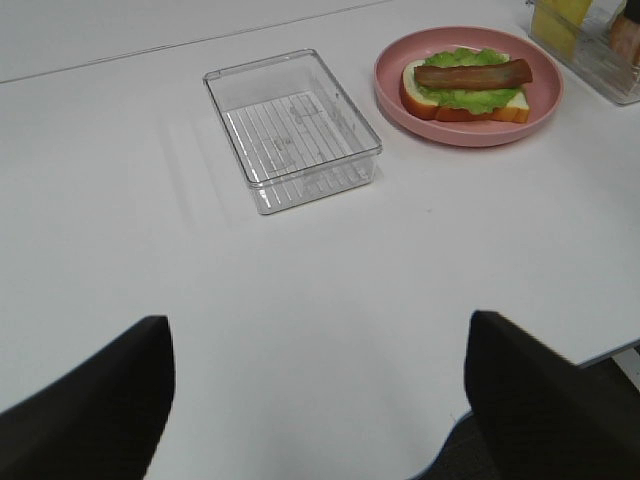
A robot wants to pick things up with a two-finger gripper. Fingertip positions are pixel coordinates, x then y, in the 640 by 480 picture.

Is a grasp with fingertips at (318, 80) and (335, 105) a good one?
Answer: No

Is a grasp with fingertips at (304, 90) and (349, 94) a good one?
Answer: No

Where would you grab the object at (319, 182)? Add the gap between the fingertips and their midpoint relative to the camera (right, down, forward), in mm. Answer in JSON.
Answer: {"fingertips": [[318, 114], [361, 107]], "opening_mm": 49, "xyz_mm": [24, -118, 543]}

